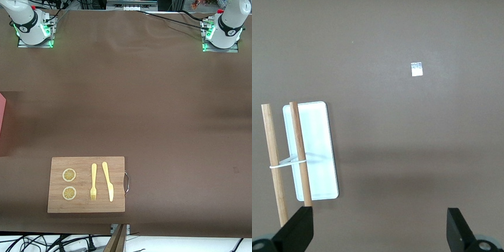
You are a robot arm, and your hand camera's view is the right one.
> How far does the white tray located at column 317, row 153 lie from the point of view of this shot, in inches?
It's about 22.0 in away.
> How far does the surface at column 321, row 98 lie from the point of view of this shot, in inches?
It's about 21.6 in away.
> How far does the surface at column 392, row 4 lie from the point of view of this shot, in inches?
It's about 19.9 in away.
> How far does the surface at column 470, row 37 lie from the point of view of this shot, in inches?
It's about 19.2 in away.
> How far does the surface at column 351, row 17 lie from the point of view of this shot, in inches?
It's about 20.5 in away.
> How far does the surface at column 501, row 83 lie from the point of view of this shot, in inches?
It's about 19.3 in away.
